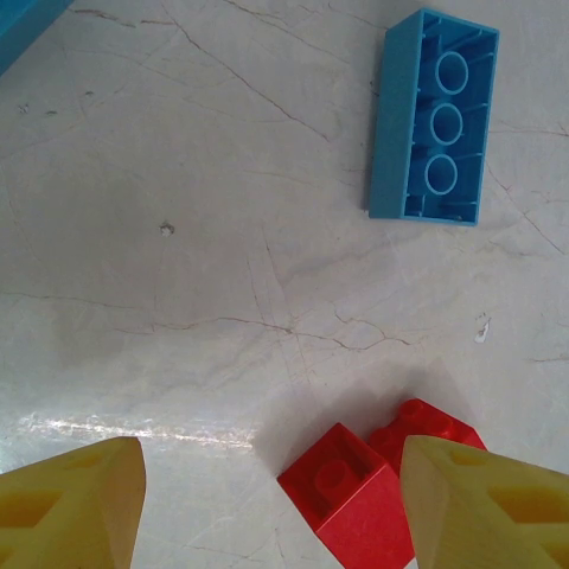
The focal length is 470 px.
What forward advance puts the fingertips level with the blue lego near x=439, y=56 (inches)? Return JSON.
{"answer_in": 3.7}
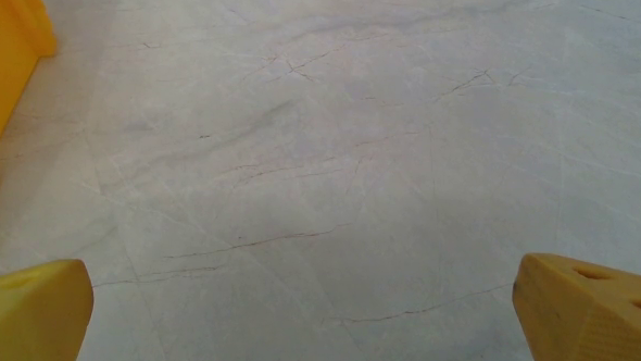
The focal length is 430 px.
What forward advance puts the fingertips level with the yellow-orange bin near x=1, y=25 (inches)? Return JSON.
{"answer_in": 5.3}
